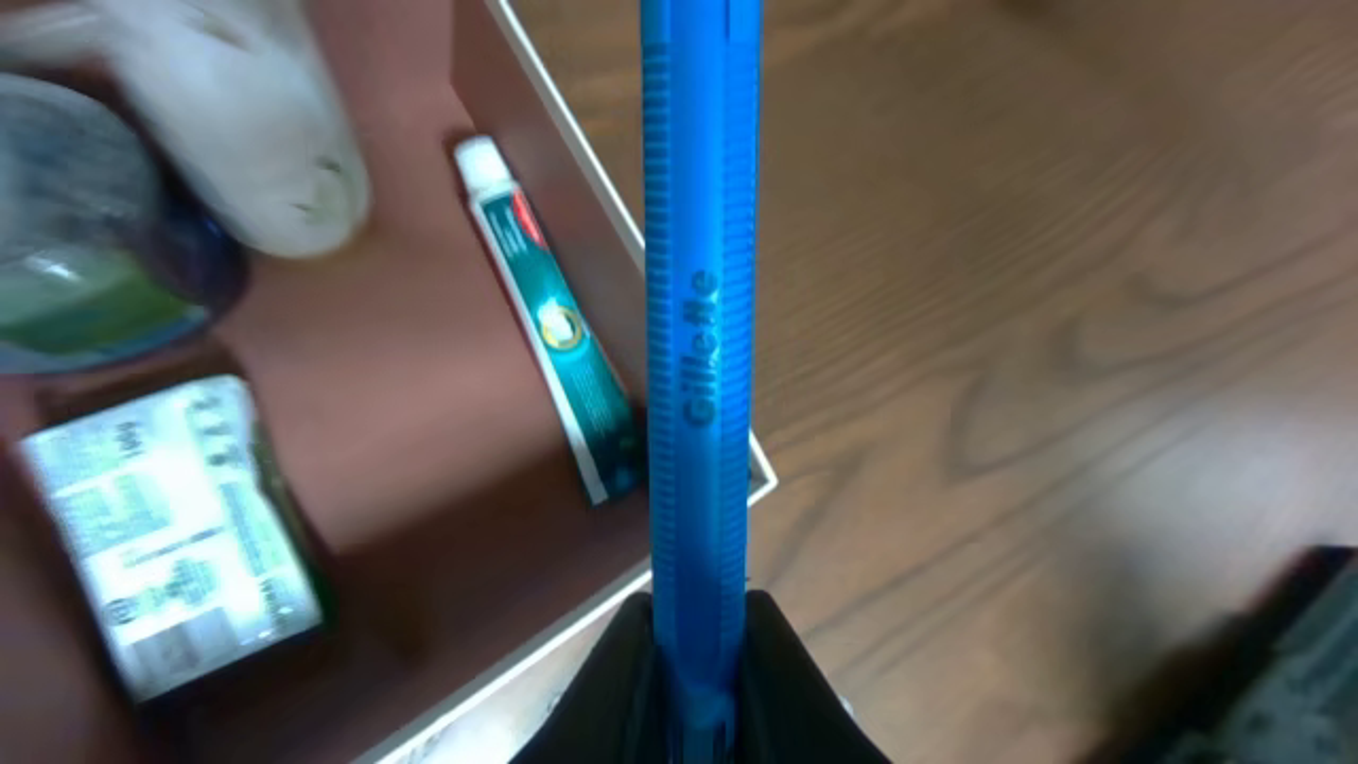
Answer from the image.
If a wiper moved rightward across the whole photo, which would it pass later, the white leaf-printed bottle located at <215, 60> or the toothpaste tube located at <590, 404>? the toothpaste tube
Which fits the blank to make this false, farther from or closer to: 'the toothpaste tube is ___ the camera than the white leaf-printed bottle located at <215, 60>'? closer to
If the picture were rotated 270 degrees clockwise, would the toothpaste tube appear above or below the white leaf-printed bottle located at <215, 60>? above
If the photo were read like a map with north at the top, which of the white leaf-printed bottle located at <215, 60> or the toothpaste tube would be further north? the white leaf-printed bottle
